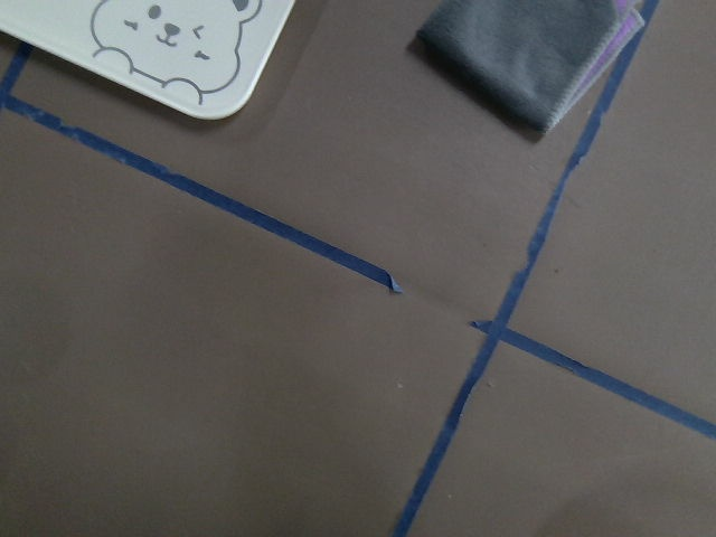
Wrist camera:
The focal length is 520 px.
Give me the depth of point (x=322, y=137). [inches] 14.6
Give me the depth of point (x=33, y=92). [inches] 14.5
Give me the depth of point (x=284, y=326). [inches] 14.4
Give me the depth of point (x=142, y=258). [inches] 14.4
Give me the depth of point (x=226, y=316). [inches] 14.4
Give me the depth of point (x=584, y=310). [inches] 14.6
